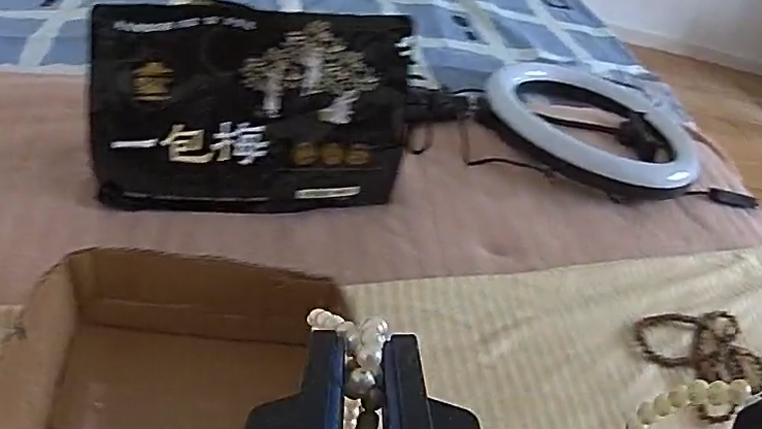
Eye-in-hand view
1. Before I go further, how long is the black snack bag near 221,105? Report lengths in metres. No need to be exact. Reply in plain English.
Measured along its longest side, the black snack bag near 221,105 is about 0.23 m.
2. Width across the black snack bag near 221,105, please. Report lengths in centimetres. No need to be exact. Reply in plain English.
The breadth of the black snack bag near 221,105 is about 15 cm.
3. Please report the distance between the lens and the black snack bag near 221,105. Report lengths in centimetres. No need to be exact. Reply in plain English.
The z-distance from the camera to the black snack bag near 221,105 is 44 cm.
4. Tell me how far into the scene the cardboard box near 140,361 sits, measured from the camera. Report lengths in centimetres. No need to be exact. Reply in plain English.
The cardboard box near 140,361 sits 35 cm from the camera.
